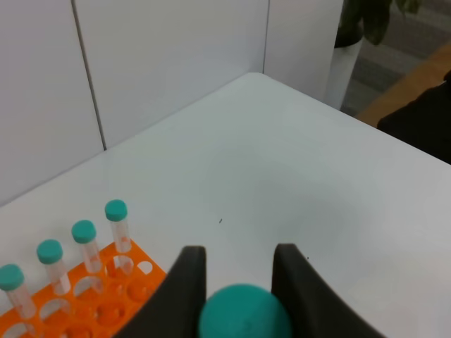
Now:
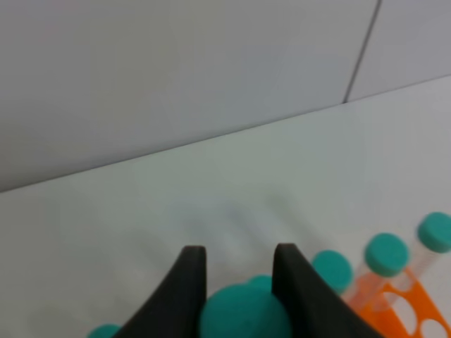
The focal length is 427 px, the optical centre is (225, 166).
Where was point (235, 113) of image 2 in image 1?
[15, 179]
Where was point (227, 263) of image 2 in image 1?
[26, 280]
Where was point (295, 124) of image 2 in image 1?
[69, 173]
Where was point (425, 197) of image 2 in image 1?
[161, 194]
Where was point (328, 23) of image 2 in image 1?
[56, 104]
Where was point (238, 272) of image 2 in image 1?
[35, 283]
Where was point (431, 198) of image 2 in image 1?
[165, 194]
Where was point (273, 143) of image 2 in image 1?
[54, 191]
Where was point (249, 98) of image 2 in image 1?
[22, 165]
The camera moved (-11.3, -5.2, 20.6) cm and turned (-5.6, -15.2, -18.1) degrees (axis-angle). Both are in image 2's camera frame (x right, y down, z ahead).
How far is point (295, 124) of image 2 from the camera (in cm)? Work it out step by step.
In image 1: (69, 173)
Lens distortion: small
Without the rotation = (69, 173) rotated by (5.6, 15.2, 18.1) degrees = (198, 103)
Parallax in x = 198 - 295 = -97 px
Pixels from centre = 198 - 225 = -27 px
Depth = (focal length * move right - pixels from centre * move ahead) / parallax = (427 * (-11.3) - (-27) * 20.6) / (-97) = (-4825.1 - (-556.2)) / (-97) = -4268.9 / (-97) = 44.0 cm
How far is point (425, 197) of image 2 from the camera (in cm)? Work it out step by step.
In image 1: (161, 194)
Lens distortion: small
Without the rotation = (161, 194) rotated by (5.6, 15.2, 18.1) degrees = (274, 149)
Parallax in x = 274 - 425 = -151 px
Pixels from centre = 274 - 225 = 49 px
Depth = (focal length * move right - pixels from centre * move ahead) / parallax = (427 * (-11.3) - 49 * 20.6) / (-151) = (-4825.1 - 1009.4) / (-151) = -5834.5 / (-151) = 38.6 cm
